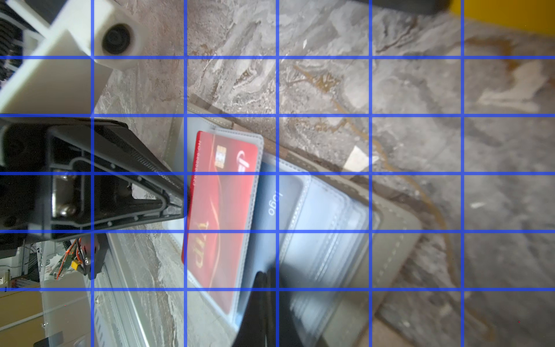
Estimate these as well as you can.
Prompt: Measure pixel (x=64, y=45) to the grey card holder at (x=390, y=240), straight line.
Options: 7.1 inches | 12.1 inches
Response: 7.1 inches

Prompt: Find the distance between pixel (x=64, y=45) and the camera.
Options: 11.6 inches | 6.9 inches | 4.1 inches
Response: 4.1 inches

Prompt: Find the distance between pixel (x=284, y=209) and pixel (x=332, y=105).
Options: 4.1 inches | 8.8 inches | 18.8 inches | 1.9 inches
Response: 1.9 inches

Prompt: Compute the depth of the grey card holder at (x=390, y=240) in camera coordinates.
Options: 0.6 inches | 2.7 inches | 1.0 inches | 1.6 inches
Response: 2.7 inches

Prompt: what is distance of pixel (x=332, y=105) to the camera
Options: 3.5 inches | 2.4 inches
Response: 3.5 inches

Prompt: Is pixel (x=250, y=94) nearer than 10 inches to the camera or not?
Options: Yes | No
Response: Yes

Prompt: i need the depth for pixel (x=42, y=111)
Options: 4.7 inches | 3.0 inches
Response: 4.7 inches

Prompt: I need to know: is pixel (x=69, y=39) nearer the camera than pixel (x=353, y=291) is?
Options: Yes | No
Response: No

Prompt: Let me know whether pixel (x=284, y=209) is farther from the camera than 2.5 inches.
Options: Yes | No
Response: Yes

